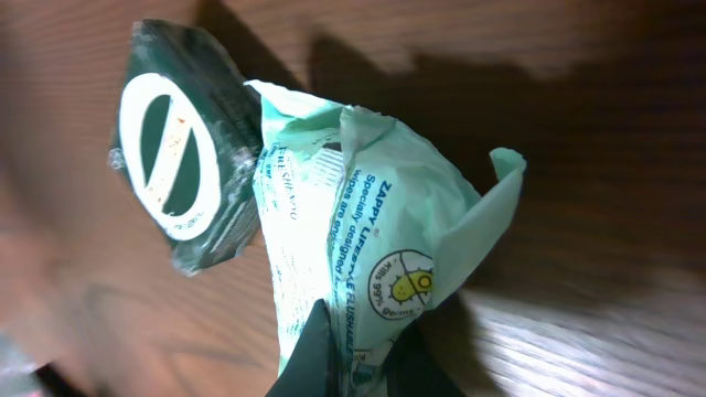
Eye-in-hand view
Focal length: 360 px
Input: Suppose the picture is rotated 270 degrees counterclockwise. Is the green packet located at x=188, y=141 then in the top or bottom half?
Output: top
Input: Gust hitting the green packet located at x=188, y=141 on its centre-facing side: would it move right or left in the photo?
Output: left
